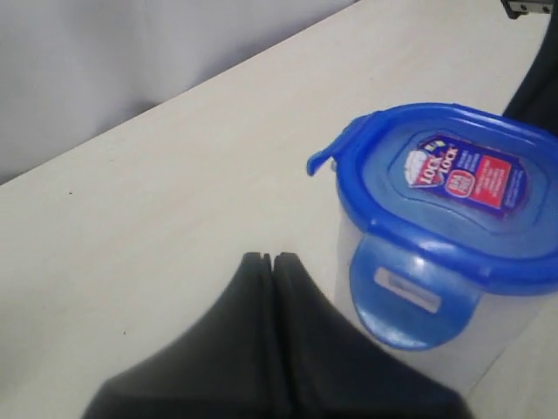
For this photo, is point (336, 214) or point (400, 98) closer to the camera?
Point (336, 214).
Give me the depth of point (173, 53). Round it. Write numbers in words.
Fifty centimetres.
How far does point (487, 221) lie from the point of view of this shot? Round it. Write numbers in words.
Thirteen centimetres.
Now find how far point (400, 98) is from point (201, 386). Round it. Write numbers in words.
Fifty centimetres.
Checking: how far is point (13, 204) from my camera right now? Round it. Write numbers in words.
Thirty-eight centimetres.
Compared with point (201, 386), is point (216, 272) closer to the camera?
No.
